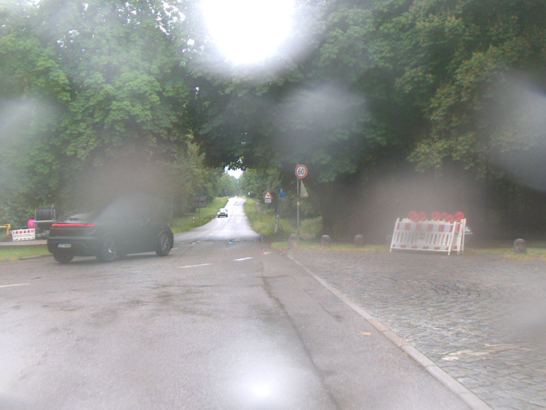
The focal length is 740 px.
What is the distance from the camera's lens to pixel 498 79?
30.2m

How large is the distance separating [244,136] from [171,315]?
26351 millimetres

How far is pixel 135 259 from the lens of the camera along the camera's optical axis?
897 inches

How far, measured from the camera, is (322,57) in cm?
3348

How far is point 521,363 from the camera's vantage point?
23.1 feet

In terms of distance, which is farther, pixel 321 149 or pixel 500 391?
pixel 321 149

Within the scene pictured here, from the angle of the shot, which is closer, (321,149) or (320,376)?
(320,376)

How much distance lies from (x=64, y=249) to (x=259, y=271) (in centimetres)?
644

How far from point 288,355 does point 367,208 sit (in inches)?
1955

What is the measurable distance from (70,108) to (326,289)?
24.0m

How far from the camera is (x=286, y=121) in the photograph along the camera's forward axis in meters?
35.0

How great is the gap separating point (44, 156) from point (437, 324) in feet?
96.7

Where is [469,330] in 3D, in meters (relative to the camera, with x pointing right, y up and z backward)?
(2.35, -1.43, -8.93)

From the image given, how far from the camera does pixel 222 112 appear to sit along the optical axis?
37009 millimetres

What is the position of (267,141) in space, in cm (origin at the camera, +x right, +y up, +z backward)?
(-27, 289, -3543)

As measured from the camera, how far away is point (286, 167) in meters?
39.6

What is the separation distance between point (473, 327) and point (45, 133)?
30516mm

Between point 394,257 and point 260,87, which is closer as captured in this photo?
point 394,257

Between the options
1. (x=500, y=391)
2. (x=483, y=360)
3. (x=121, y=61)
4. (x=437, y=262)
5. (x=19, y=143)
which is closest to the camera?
(x=500, y=391)

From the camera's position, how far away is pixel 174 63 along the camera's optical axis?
36.6 meters

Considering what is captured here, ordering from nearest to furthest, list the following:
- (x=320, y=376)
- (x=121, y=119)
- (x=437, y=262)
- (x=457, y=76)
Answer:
(x=320, y=376), (x=437, y=262), (x=457, y=76), (x=121, y=119)

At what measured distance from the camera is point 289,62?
111 ft

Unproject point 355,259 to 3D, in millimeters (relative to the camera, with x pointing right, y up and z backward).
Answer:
(2386, -1489, -21439)
